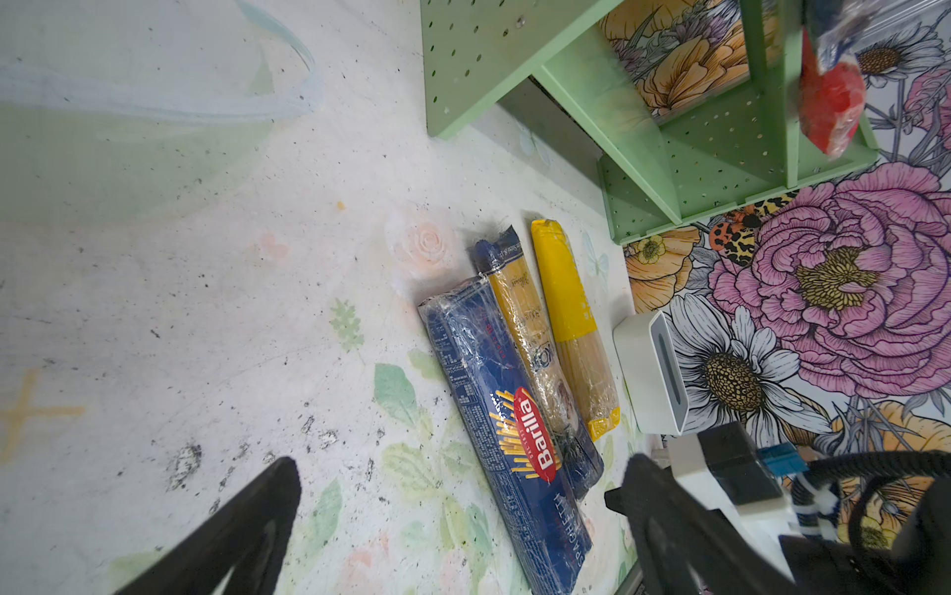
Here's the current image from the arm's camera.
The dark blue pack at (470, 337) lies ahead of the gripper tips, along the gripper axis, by 16.2 centimeters.
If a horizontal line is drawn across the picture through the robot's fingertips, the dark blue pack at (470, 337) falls above it.
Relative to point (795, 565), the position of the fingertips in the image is higher.
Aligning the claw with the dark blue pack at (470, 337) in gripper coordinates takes 0.8 centimeters right and 6.7 centimeters down.
